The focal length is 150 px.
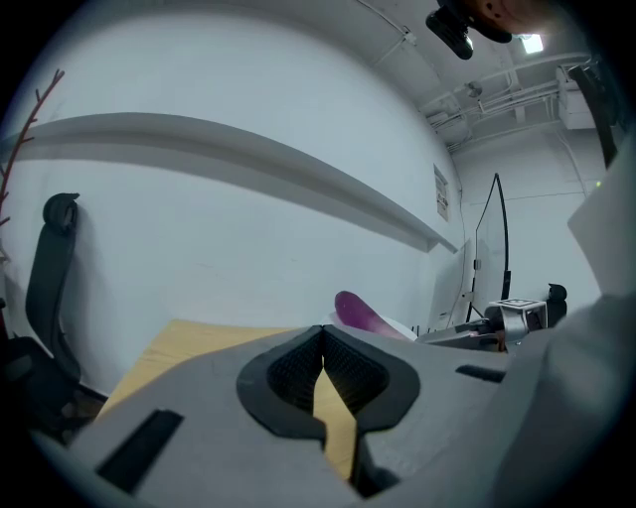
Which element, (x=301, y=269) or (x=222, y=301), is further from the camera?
(x=301, y=269)

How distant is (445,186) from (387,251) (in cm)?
137.2

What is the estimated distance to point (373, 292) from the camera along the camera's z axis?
3.065ft

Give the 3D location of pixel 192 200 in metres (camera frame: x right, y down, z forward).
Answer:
(-0.507, -0.209, 0.476)

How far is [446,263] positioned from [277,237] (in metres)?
1.743

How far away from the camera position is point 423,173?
3.366 feet

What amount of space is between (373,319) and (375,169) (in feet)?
2.603

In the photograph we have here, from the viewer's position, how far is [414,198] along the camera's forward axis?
0.915 metres

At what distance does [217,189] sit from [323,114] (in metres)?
0.597

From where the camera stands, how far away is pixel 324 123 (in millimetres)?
570

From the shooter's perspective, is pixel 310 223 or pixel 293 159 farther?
pixel 310 223

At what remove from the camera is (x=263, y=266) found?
0.622m

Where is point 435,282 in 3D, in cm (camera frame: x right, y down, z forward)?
(112.0, 28.2, 122.6)

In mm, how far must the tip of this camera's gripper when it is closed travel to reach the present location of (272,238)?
581

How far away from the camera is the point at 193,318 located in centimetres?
47.9

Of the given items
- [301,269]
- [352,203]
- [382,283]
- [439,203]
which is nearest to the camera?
[301,269]

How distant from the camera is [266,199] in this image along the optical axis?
62.0 centimetres

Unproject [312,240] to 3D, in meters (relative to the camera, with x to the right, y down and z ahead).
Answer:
(-0.034, -0.061, 0.726)

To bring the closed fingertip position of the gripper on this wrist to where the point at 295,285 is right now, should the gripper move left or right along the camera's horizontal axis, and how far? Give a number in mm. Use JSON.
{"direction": "left", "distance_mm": 120}

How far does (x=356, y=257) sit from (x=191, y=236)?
0.813 metres

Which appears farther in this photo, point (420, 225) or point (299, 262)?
point (420, 225)

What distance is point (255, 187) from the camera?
594 mm

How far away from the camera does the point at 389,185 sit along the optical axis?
770 millimetres

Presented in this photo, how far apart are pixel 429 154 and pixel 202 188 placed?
1866 millimetres

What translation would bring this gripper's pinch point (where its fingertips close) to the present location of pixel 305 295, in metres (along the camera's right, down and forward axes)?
(-0.076, 0.152, 0.603)

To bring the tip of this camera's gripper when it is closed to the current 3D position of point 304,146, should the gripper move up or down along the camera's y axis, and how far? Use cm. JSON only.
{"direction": "up", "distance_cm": 48.0}

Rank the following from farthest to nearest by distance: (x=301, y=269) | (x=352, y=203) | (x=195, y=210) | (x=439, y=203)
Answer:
(x=439, y=203), (x=352, y=203), (x=301, y=269), (x=195, y=210)
